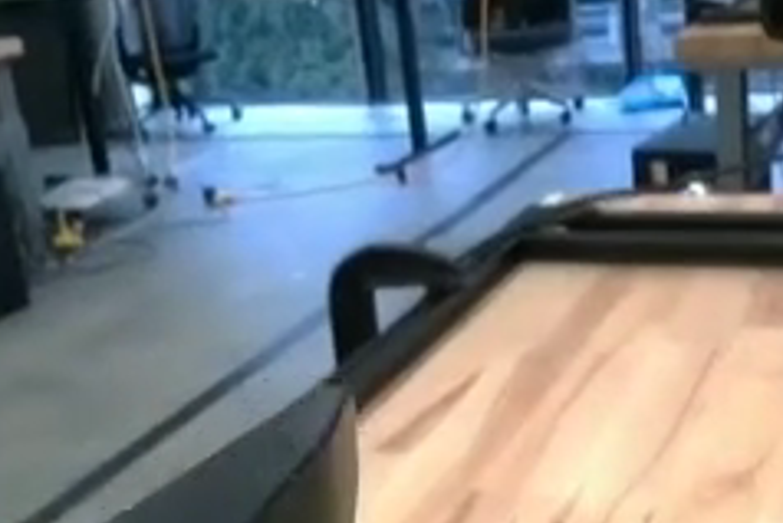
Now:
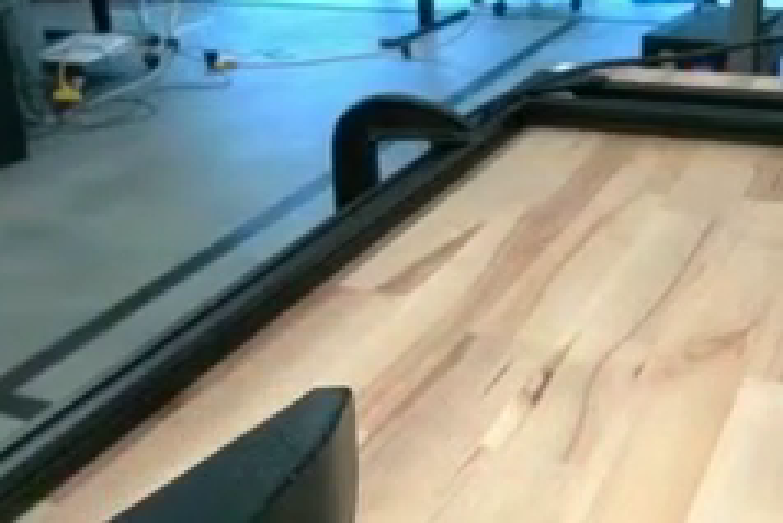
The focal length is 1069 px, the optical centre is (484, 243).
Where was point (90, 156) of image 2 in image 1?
[92, 300]
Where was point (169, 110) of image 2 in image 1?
[169, 249]
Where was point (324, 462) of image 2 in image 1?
on the gripper
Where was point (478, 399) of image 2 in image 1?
out of view
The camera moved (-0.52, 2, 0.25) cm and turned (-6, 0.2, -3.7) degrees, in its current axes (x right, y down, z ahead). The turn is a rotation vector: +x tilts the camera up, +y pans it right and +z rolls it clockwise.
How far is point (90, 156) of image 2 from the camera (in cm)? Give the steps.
Match in image 1: (92, 300)
Lens distortion: small
Without the rotation = (92, 300) rotated by (6, -0.2, 3.7) degrees = (88, 162)
Disparity in y = 162 - 156 = 6 px, too small to triangulate
Estimated depth ~ 354.1 cm
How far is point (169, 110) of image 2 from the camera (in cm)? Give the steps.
Match in image 1: (169, 249)
Lens distortion: small
Without the rotation = (169, 249) rotated by (6, -0.2, 3.7) degrees = (167, 116)
Disparity in y = 116 - 110 = 6 px, too small to triangulate
Estimated depth ~ 400.6 cm
